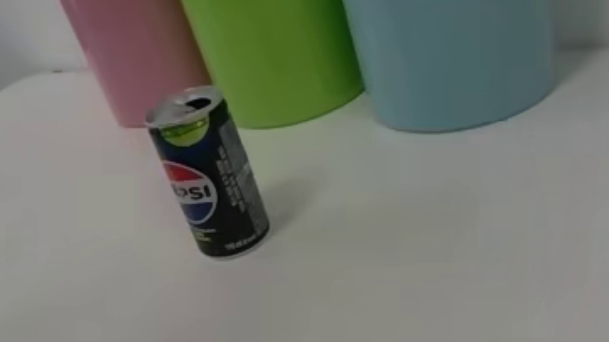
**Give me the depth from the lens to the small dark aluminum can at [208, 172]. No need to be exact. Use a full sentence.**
From where the picture was taken, the small dark aluminum can at [208, 172] is about 41 cm away.

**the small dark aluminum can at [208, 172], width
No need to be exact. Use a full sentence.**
The small dark aluminum can at [208, 172] has a width of 5 cm.

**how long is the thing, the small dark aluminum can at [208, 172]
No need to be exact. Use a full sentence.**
The real-world length of the small dark aluminum can at [208, 172] comes to approximately 11 cm.

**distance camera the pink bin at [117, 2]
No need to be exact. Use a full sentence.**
The depth of the pink bin at [117, 2] is 63 cm.

